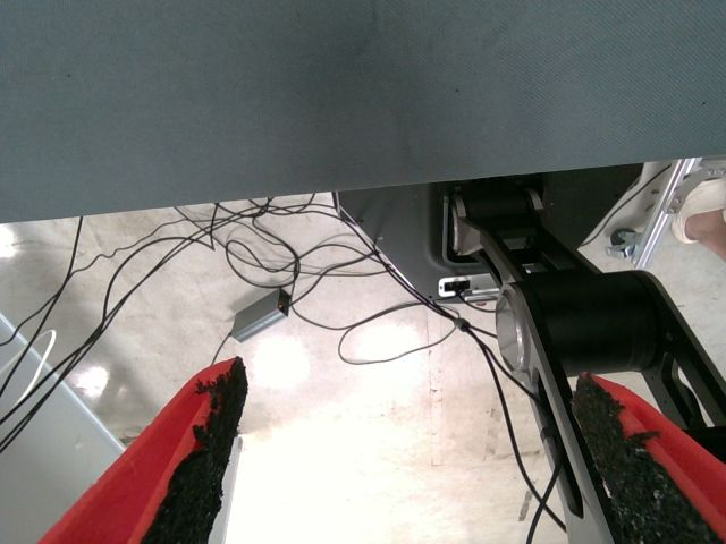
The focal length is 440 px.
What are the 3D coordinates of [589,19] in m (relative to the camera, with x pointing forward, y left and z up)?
(0.172, -0.086, 0.101)

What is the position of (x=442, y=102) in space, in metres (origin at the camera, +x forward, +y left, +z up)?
(0.190, -0.031, 0.075)

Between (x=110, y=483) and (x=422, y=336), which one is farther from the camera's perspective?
(x=422, y=336)

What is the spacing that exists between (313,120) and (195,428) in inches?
5.97

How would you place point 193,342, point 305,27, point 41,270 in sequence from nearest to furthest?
1. point 305,27
2. point 41,270
3. point 193,342

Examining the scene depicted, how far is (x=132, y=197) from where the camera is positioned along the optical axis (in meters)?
0.210

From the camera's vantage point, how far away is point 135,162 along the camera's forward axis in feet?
0.651

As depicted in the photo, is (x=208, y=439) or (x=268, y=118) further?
(x=268, y=118)

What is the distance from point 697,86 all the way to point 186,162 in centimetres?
22.9

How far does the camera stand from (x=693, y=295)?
5.127 ft

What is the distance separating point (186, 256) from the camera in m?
1.318

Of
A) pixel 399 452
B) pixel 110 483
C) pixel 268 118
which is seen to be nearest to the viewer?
pixel 110 483

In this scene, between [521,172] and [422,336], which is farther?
[422,336]

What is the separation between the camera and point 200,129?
7.52 inches

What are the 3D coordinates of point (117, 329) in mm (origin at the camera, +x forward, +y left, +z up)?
(1509, 874, -181)

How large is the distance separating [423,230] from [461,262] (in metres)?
0.117

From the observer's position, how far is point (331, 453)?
2105mm

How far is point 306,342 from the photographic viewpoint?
1585 millimetres

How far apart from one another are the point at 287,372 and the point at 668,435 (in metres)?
1.694

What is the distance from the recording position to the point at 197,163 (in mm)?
201

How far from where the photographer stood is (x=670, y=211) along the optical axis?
119.8cm

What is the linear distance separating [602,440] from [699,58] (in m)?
0.183

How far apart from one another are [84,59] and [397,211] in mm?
744
